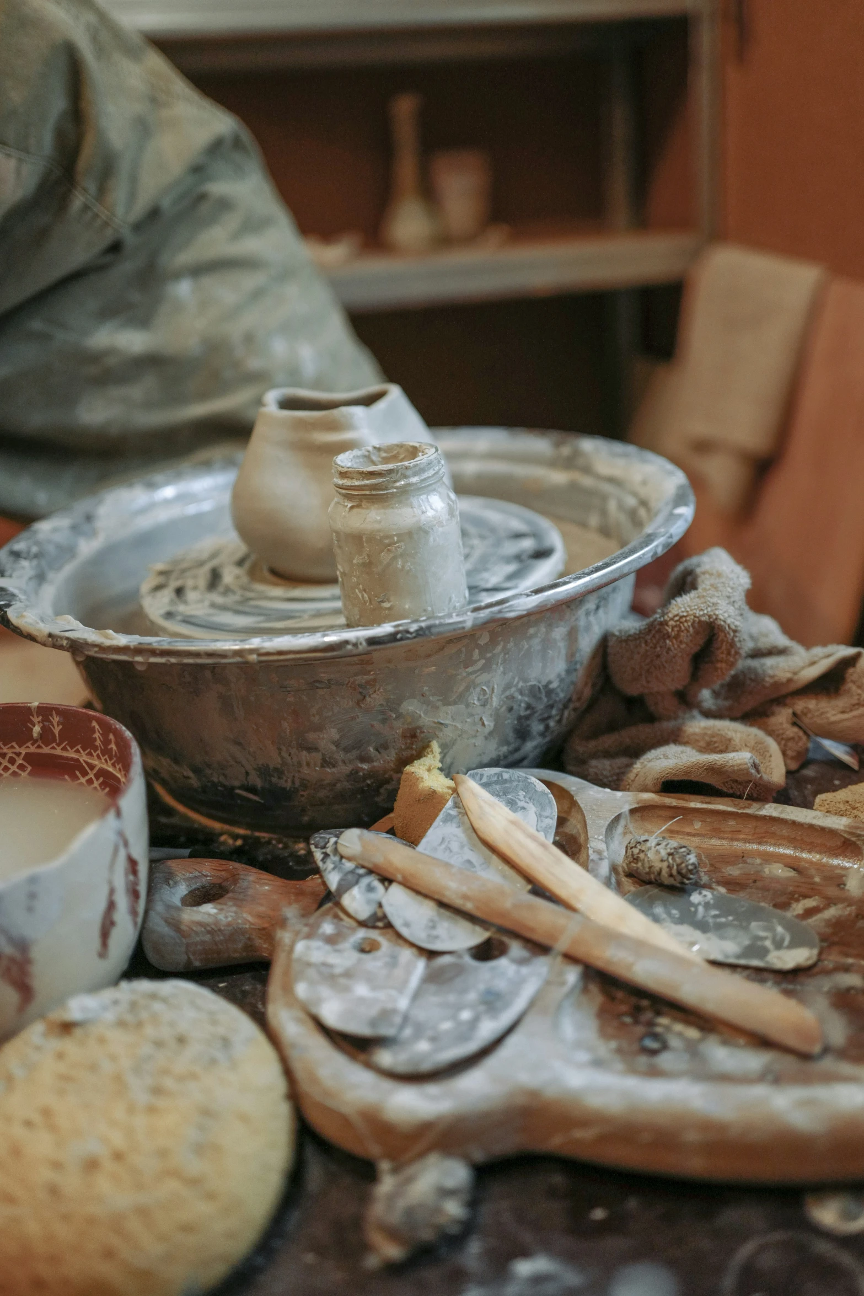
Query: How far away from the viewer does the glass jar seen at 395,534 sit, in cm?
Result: 67.7
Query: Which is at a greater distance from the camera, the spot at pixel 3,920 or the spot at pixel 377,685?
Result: spot at pixel 377,685
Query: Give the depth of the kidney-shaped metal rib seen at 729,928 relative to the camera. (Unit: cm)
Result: 59.5
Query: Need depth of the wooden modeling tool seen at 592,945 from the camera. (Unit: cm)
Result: 57.0
